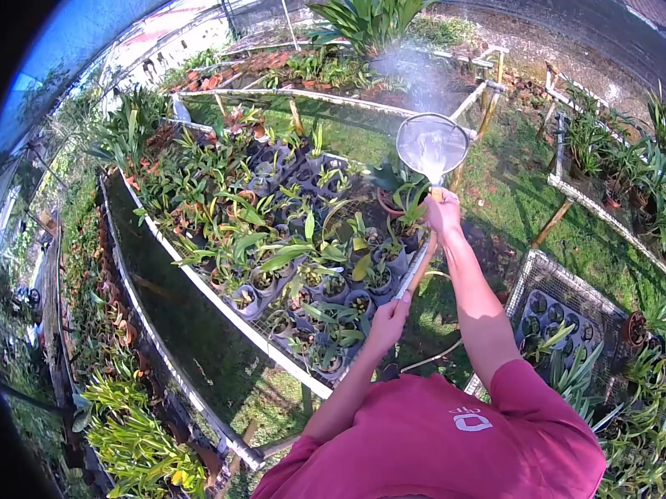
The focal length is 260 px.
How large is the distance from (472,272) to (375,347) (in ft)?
0.759

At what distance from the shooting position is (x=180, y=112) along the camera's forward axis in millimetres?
2749

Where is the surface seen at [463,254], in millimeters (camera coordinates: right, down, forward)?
(241, 8, 432)

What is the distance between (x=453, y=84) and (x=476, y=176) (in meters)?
0.752

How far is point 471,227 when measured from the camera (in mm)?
1590

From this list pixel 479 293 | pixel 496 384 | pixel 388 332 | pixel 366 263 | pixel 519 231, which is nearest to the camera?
pixel 496 384

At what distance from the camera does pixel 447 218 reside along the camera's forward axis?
474 mm

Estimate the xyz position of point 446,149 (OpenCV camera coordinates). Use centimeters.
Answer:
(29.3, -26.9, 59.6)

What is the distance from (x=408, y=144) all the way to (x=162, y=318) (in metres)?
2.066

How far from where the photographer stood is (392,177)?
2.979 ft

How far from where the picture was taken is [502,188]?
162.3cm

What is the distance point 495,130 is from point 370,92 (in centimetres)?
137.0

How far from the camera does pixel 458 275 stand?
43.9cm

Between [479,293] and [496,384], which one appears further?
[479,293]

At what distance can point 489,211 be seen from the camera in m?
1.590

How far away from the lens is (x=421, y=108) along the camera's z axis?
1513 mm

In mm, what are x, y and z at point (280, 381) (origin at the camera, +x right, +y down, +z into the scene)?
(-341, 785, 1383)

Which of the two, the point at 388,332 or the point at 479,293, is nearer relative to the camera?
the point at 479,293

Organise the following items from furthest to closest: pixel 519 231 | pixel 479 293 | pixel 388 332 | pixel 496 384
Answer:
pixel 519 231 → pixel 388 332 → pixel 479 293 → pixel 496 384

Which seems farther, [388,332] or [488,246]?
[488,246]

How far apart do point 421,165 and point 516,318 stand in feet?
2.238

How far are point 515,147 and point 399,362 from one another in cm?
209.7

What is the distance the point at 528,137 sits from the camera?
5.824 feet
